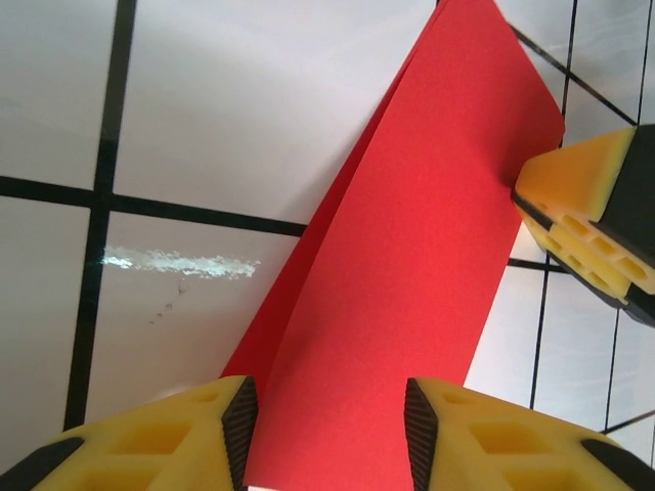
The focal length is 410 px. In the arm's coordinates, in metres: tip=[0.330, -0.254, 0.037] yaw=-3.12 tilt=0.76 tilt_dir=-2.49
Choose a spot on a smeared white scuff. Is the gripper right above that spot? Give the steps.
Smeared white scuff: pixel (219, 266)
Where the gripper would land: (275, 365)
Error right in the picture ≈ -0.015 m
Error up in the picture ≈ 0.029 m
Picture right, in the arm's axes = (cos(yaw), sin(yaw)) = (cos(-3.12), sin(-3.12)) = (-1.000, -0.022)
Picture up, in the arm's axes = (-sin(yaw), cos(yaw)) = (0.022, -1.000)
Move = error right × picture right + error up × picture up = -0.015 × (-1.000, -0.022) + 0.029 × (0.022, -1.000) = (0.016, -0.029) m
New position = tip + move = (0.330, -0.254) + (0.016, -0.029) = (0.346, -0.283) m
Length of the move = √(0.016² + (-0.029)²) = 0.033 m
Lined up (within 0.02 m)? 0.033 ≥ 0.02, so no
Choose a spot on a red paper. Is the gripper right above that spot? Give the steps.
Red paper: pixel (399, 286)
Where the gripper would land: (275, 365)
Error right in the picture ≈ 0.047 m
Error up in the picture ≈ 0.019 m
Picture right, in the arm's axes = (cos(yaw), sin(yaw)) = (cos(-3.12), sin(-3.12)) = (-1.000, -0.022)
Picture up, in the arm's axes = (-sin(yaw), cos(yaw)) = (0.022, -1.000)
Move = error right × picture right + error up × picture up = 0.047 × (-1.000, -0.022) + 0.019 × (0.022, -1.000) = (-0.047, -0.020) m
New position = tip + move = (0.330, -0.254) + (-0.047, -0.020) = (0.283, -0.274) m
Length of the move = √((-0.047)² + (-0.020)²) = 0.051 m
Lined up (within 0.02 m)? 0.051 ≥ 0.02, so no
